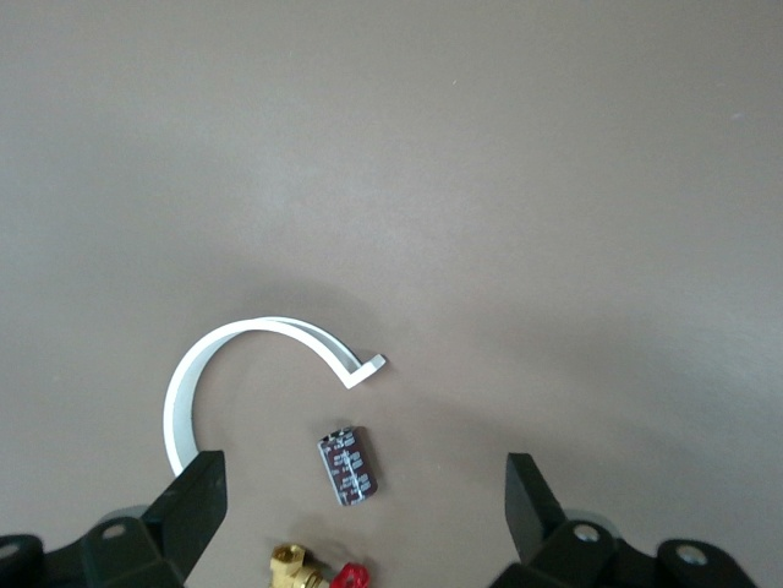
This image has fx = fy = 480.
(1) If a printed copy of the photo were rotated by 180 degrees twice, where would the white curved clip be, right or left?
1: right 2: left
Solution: 2
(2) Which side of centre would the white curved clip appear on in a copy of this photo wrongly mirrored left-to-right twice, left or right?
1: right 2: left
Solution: 2
